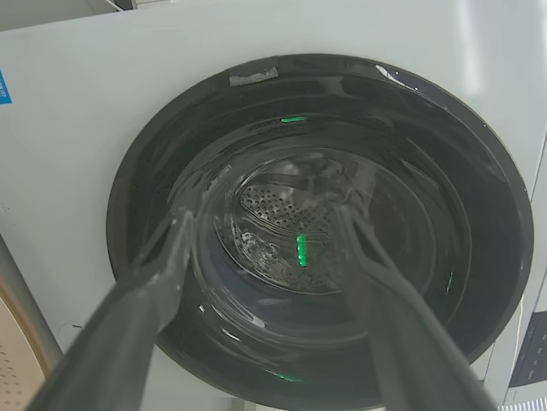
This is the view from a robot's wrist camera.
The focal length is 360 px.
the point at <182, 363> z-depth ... 53.0 cm
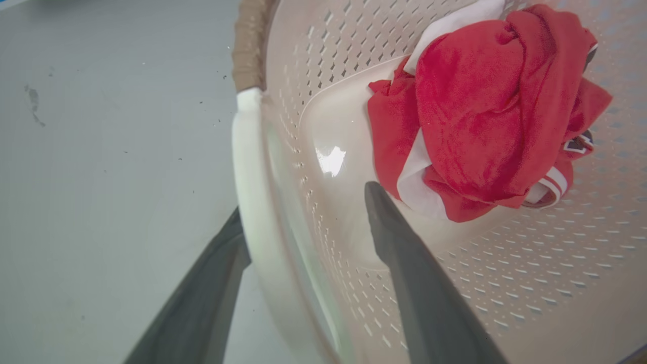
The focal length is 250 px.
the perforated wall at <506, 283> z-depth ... 19.6 cm
